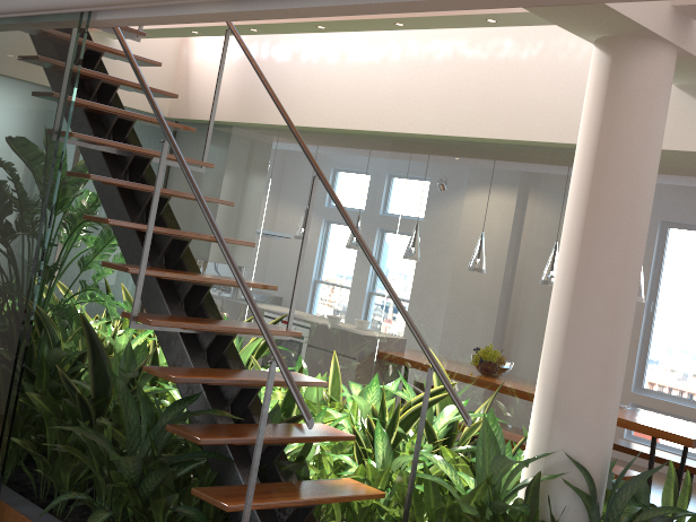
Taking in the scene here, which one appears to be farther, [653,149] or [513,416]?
[513,416]

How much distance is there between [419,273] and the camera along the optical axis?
572 cm

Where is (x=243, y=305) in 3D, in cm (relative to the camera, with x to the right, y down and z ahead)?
(-70, 30, 675)

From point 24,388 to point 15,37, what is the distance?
1626 millimetres

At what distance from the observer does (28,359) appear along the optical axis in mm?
5221

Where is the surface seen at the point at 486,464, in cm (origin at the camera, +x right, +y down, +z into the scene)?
(53, 78, 390)

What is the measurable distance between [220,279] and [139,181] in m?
0.78

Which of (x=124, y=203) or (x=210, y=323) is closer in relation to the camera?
(x=210, y=323)

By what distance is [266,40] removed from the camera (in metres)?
6.67

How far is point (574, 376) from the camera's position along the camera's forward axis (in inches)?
153

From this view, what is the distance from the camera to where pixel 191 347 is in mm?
3951

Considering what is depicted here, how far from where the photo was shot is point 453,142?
5648mm

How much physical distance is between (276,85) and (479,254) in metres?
1.97

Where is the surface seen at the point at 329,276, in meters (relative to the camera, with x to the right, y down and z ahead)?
(-0.12, 0.09, 6.22)

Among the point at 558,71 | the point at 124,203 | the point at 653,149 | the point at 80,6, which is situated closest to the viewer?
the point at 80,6

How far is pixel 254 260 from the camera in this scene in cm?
672

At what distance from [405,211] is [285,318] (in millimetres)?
1153

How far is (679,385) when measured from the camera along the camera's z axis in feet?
31.1

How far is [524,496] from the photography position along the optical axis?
3782 millimetres

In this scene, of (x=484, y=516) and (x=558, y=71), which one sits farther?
(x=558, y=71)

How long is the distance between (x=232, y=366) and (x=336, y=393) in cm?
154

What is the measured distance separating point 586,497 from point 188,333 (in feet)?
5.41

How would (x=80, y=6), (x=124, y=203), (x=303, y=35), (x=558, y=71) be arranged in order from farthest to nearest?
(x=303, y=35) > (x=558, y=71) > (x=124, y=203) > (x=80, y=6)
